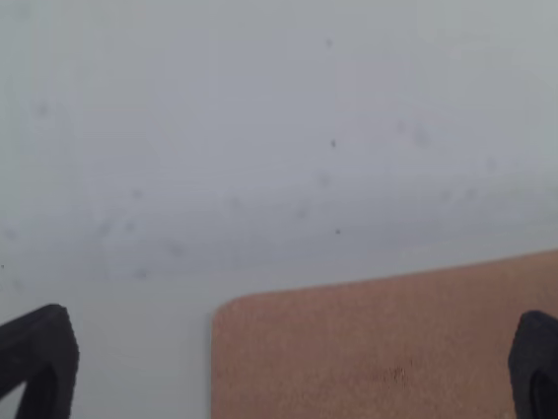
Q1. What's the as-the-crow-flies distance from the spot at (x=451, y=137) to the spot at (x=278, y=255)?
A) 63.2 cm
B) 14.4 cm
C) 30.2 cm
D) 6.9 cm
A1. C

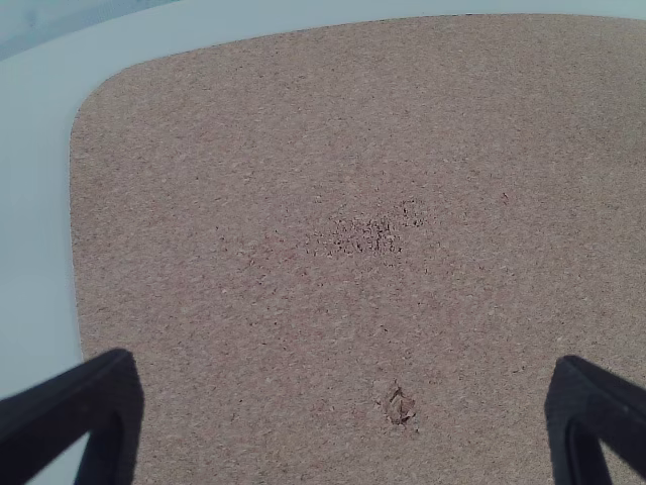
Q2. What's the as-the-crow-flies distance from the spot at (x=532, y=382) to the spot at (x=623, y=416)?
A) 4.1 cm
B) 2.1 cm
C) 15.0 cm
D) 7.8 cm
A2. C

